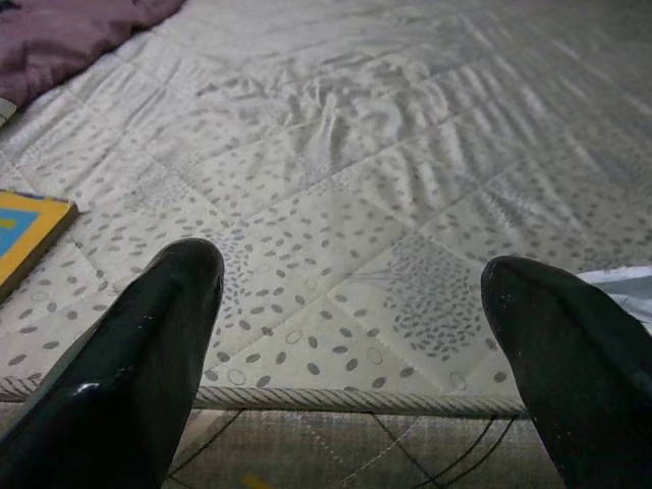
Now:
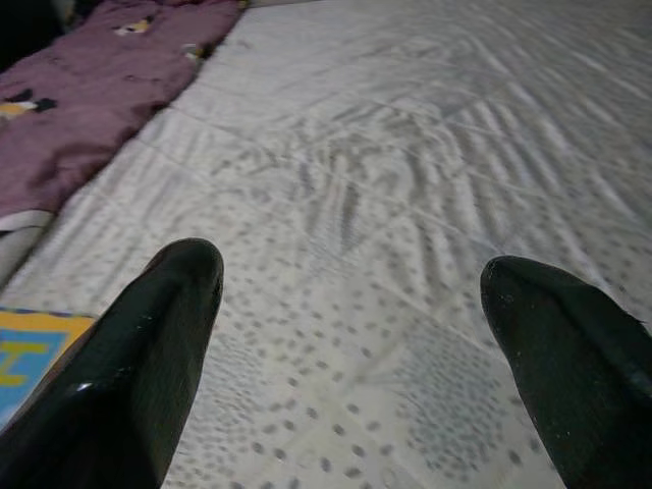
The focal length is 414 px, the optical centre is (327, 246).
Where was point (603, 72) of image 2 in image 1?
[577, 59]
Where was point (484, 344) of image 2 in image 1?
[466, 256]
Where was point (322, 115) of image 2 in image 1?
[312, 58]
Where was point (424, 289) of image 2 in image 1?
[410, 208]
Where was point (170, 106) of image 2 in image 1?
[152, 30]
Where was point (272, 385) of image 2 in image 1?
[259, 274]
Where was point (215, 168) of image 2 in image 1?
[200, 90]
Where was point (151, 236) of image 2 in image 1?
[131, 141]
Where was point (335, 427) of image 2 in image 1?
[322, 312]
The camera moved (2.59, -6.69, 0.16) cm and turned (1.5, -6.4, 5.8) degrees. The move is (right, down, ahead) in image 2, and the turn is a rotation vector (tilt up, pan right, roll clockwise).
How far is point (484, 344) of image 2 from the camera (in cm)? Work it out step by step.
In image 1: (466, 256)
Lens distortion: small
With the camera's turn undone = (466, 256) rotated by (-1.5, 6.4, -5.8) degrees = (521, 250)
Disparity in y = 250 - 344 = -94 px
Pixels from centre = 250 - 246 = 4 px
Depth = (focal length * move down - pixels from centre * move ahead) / disparity = (414 * (-6.69) - 4 * 0.16) / (-94) = (-2769.66 - 0.64) / (-94) = -2770.3 / (-94) = 29.5 cm
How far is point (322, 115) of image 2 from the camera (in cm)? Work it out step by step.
In image 1: (312, 58)
Lens distortion: small
With the camera's turn undone = (312, 58) rotated by (-1.5, 6.4, -5.8) degrees = (340, 71)
Disparity in y = 71 - 115 = -44 px
Pixels from centre = 71 - 246 = -175 px
Depth = (focal length * move down - pixels from centre * move ahead) / disparity = (414 * (-6.69) - (-175) * 0.16) / (-44) = (-2769.66 - (-28)) / (-44) = -2741.66 / (-44) = 62.3 cm
